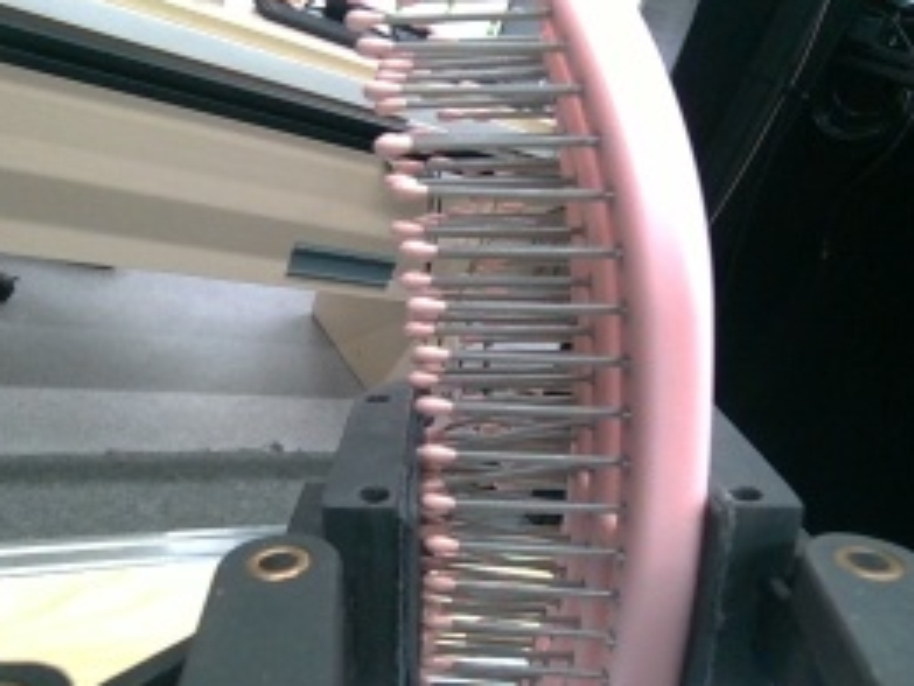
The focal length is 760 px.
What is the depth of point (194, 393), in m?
1.59
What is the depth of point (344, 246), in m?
1.43
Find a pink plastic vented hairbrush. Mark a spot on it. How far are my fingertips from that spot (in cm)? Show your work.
Where the fingertips would meet: pixel (510, 449), depth ≈ 11.4 cm
Pink plastic vented hairbrush: pixel (555, 250), depth ≈ 8.9 cm
Forward = object depth − fingertip depth = 8.9 − 11.4 = -2.5 cm
Right of the fingertips ≈ 0.3 cm
Down from the fingertips ≈ -2.5 cm
Total distance = √(forward² + right² + down²) = √((-2.5)² + 0.3² + (-2.5)²) = 3.5 cm
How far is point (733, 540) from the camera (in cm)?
8.2
